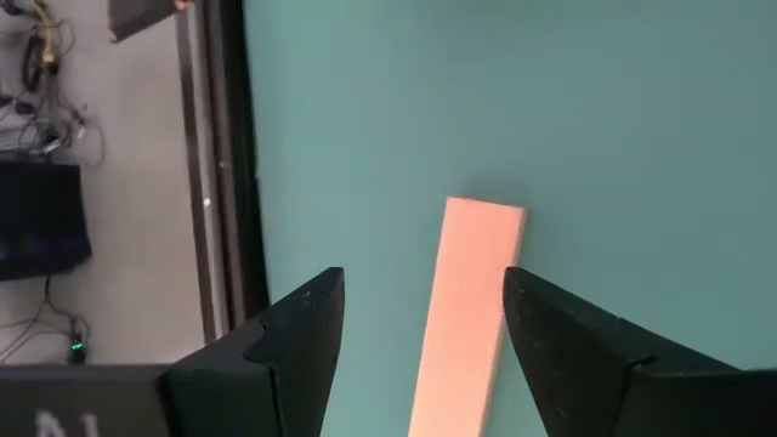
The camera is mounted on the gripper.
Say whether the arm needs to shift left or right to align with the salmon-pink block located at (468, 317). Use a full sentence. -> Aligning the TCP with the salmon-pink block located at (468, 317) requires a shift to the right.
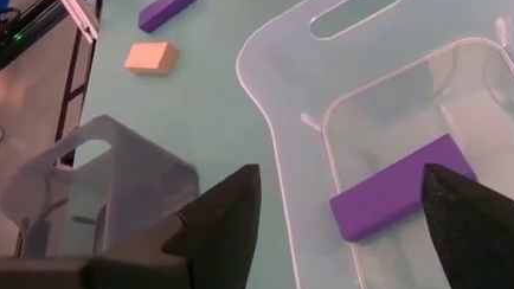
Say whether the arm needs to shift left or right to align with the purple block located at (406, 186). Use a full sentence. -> Aligning the TCP with the purple block located at (406, 186) requires a shift to the right.
